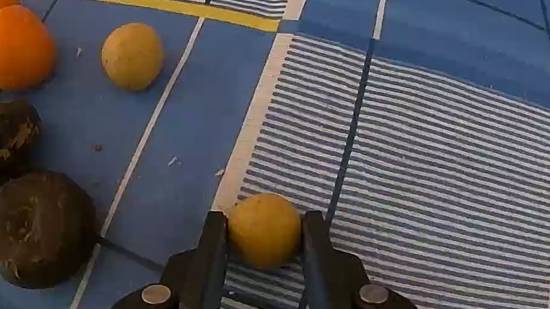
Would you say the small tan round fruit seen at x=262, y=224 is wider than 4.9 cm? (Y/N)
N
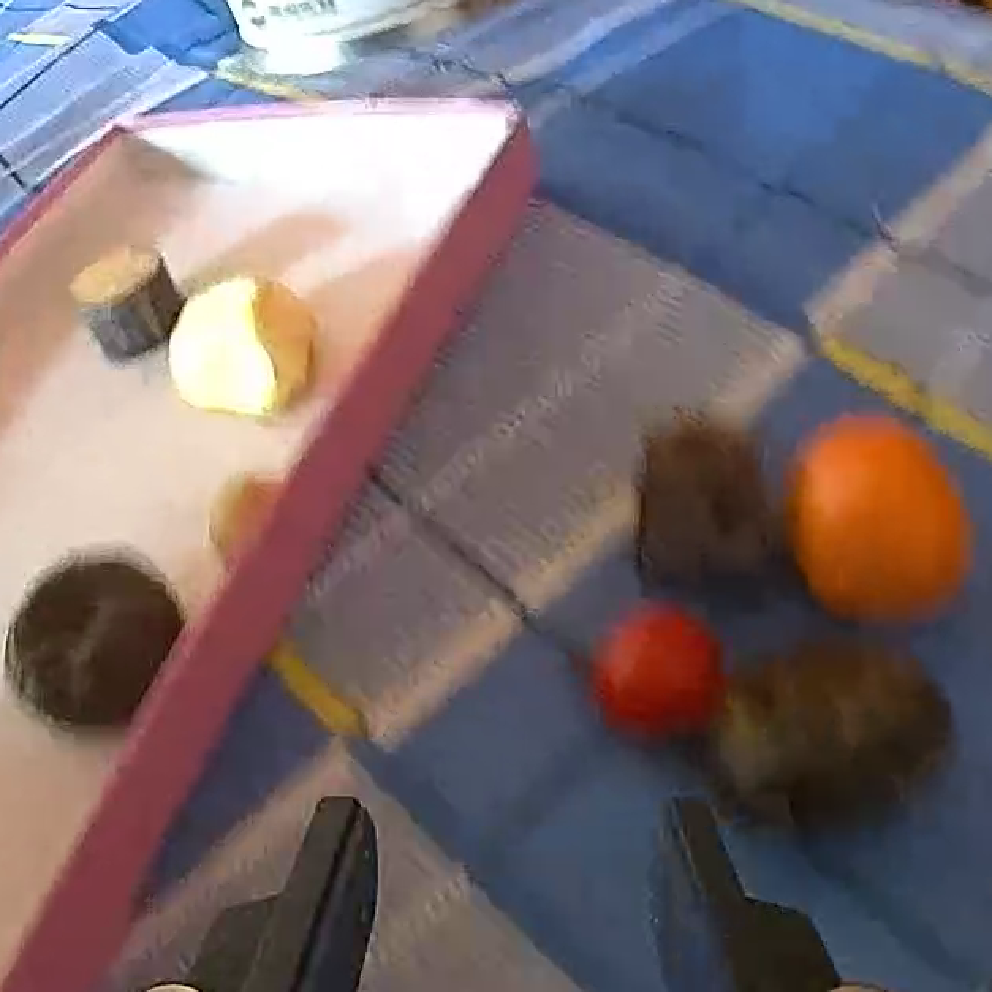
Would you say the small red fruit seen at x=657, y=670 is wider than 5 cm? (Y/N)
N
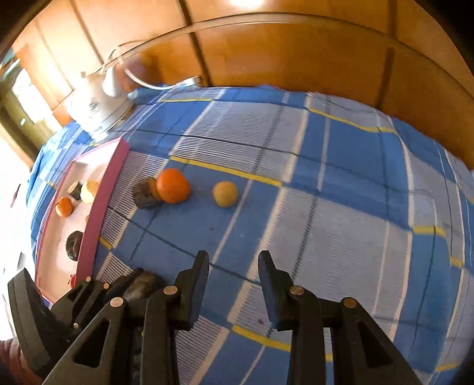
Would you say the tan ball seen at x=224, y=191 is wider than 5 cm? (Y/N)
N
